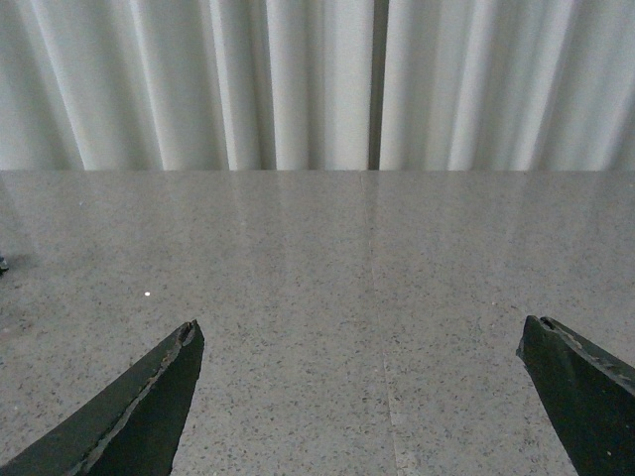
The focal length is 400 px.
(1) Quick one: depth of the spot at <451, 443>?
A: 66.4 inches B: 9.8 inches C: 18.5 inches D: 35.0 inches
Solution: B
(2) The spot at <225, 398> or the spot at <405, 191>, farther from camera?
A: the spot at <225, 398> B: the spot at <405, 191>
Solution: B
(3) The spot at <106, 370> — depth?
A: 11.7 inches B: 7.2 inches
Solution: A
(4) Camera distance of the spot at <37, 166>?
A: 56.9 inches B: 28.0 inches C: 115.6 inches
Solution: B
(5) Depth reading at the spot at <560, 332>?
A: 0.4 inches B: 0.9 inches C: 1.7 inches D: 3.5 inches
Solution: D
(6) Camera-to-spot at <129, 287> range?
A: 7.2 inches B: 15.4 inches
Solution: B
